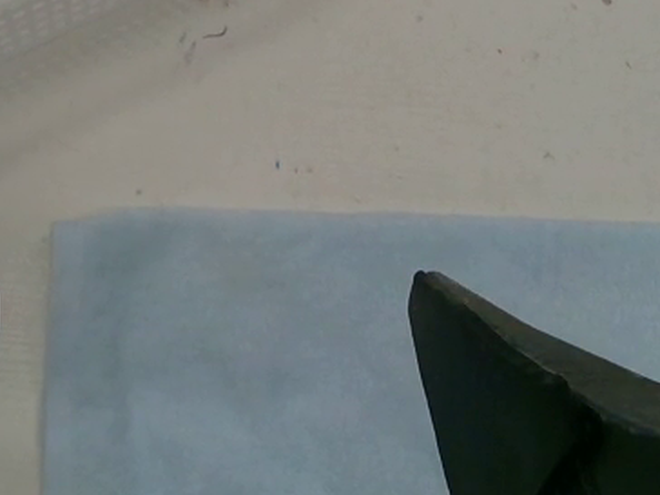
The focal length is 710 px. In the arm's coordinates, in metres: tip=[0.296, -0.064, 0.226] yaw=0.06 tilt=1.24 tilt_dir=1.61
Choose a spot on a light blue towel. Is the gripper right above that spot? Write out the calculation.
Light blue towel: pixel (234, 399)
Where the gripper would land: (198, 389)
Gap right in the picture ≈ 0.018 m
Gap up in the picture ≈ -0.005 m
Picture right, in the arm's axes = (cos(yaw), sin(yaw)) = (cos(0.06), sin(0.06)) = (0.998, 0.060)
Picture up, in the arm's axes = (-sin(yaw), cos(yaw)) = (-0.060, 0.998)
Move = gap right × picture right + gap up × picture up = 0.018 × (0.998, 0.060) + (-0.005) × (-0.060, 0.998) = (0.018, -0.004) m
Goal = tip + move = (0.296, -0.064) + (0.018, -0.004) = (0.314, -0.068) m
Distance to move = √(0.018² + (-0.004)²) = 0.018 m
Lined up (within 0.02 m)? 0.018 < 0.02, so yes
